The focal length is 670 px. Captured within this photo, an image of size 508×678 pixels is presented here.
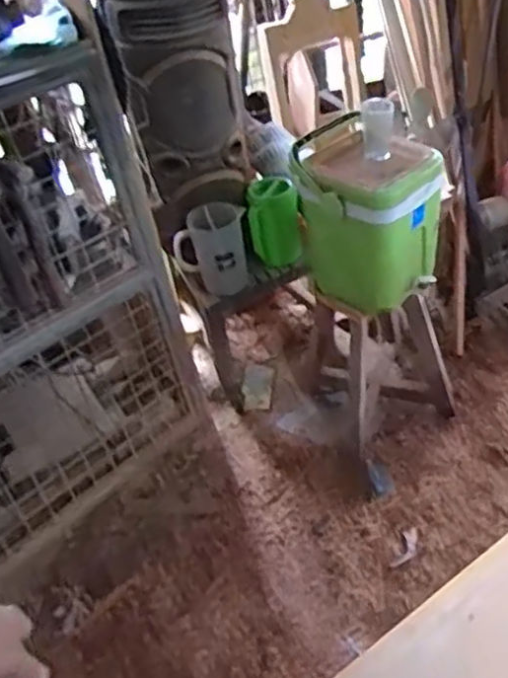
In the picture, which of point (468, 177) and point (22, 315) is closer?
point (22, 315)

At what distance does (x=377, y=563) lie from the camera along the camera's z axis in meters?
1.591

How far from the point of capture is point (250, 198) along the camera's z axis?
5.657ft

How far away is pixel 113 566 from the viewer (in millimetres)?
1699

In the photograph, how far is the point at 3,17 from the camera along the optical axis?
1.262 m

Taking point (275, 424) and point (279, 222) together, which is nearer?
point (279, 222)

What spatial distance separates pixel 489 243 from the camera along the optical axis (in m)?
2.141

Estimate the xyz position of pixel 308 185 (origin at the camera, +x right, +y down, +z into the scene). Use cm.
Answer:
(12.8, -35.2, 147.6)

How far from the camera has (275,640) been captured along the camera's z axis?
5.032 ft

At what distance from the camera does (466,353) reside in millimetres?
1986

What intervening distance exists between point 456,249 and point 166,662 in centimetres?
141.2

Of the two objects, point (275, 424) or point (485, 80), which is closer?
point (275, 424)

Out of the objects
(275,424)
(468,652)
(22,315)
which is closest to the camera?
(468,652)

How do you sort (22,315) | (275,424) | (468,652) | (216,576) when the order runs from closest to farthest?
(468,652)
(22,315)
(216,576)
(275,424)

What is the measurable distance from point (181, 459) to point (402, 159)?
3.175 ft

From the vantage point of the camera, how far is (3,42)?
120.8cm

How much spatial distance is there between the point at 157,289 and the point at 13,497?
52.8cm

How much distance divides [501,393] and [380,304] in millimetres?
600

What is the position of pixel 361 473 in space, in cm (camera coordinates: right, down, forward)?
(28.7, 33.5, 173.4)

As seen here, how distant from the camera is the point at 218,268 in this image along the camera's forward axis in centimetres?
169.1

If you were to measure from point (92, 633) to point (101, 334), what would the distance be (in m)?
0.641

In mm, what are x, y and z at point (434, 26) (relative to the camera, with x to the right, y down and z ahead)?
(617, -1075, 2102)

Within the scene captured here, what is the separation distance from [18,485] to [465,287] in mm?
1335
